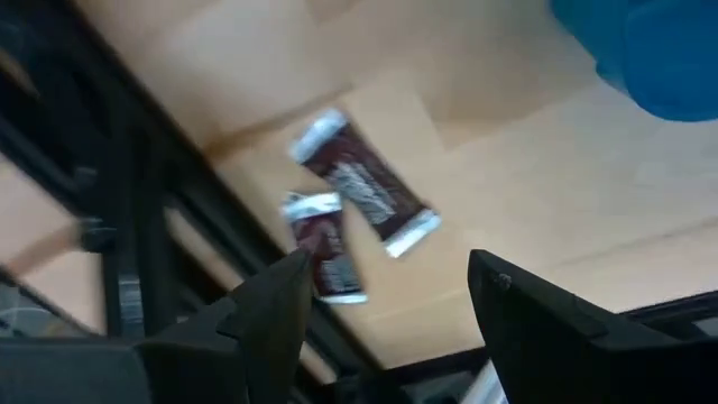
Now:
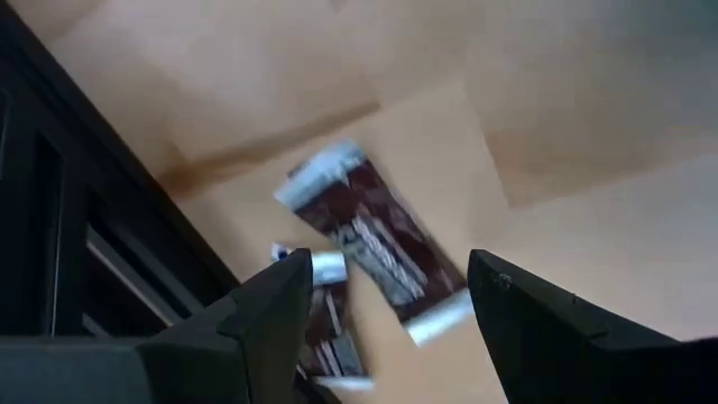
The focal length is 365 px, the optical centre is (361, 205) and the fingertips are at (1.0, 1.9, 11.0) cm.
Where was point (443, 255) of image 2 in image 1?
[406, 187]
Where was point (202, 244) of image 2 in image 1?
[234, 194]
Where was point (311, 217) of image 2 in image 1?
[313, 166]
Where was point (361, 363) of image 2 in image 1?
[357, 278]
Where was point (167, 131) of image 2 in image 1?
[211, 115]
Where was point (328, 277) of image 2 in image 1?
[327, 209]
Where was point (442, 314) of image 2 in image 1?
[412, 230]
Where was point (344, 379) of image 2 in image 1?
[345, 296]
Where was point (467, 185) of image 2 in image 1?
[415, 136]
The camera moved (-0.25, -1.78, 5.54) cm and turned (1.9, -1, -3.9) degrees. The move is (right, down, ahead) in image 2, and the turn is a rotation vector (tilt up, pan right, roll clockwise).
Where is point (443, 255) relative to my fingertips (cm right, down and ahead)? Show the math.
Same point in image 1: (406, 187)
Lens distortion: small
Corrected for the turn = (406, 187) rotated by (-1.9, 1, 3.9) degrees = (413, 202)
Disparity in y = 202 − 255 = -53 px
Pixels from centre = 202 − 205 = -3 px
Depth = (focal length × move down − pixels from centre × move ahead) ÷ disparity = (365 × (-1.78) − (-3) × 5.54) ÷ (-53) = (-649.7 − (-16.62)) ÷ (-53) = -633.08 ÷ (-53) = 11.9 cm
Right of the camera = (x − centre x) × depth ÷ focal length = (443 − 361) × 11.9 ÷ 365 = 2.7 cm
Down from the camera = (y − centre y) × depth ÷ focal length = (255 − 205) × 11.9 ÷ 365 = 1.6 cm
Offset = (right, down, depth) − fingertips = (2.7, 1.6, 11.9) − (1.0, 1.9, 11.0) = (1.7, -0.3, 0.9) cm
Would the fingertips close on that exact spot? maybe
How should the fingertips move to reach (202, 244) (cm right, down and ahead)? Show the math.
Same point in image 1: (234, 194)
Lens distortion: small
Corrected for the turn = (234, 194) rotated by (-1.9, 1, 3.9) degrees = (242, 198)
Disparity in y = 198 − 244 = -46 px
Pixels from centre = 198 − 205 = -7 px
Depth = (focal length × move down − pixels from centre × move ahead) ÷ disparity = (365 × (-1.78) − (-7) × 5.54) ÷ (-46) = (-649.7 − (-38.78)) ÷ (-46) = -610.92 ÷ (-46) = 13.3 cm
Right of the camera = (x − centre x) × depth ÷ focal length = (202 − 361) × 13.3 ÷ 365 = -5.8 cm
Down from the camera = (y − centre y) × depth ÷ focal length = (244 − 205) × 13.3 ÷ 365 = 1.4 cm
Offset = (right, down, depth) − fingertips = (-5.8, 1.4, 13.3) − (1.0, 1.9, 11.0) = (-6.8, -0.5, 2.3) cm
Would the fingertips close on that exact spot? no
